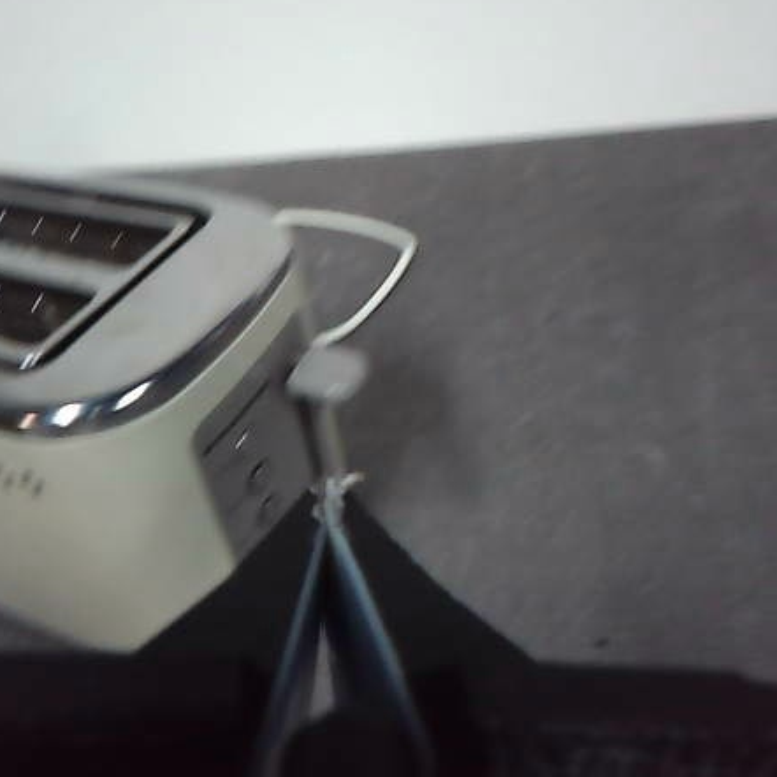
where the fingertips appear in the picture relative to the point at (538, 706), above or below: above
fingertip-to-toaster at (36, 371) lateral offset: 103 millimeters left
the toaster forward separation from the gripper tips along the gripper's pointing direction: 134 millimeters
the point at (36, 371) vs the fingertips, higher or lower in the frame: higher
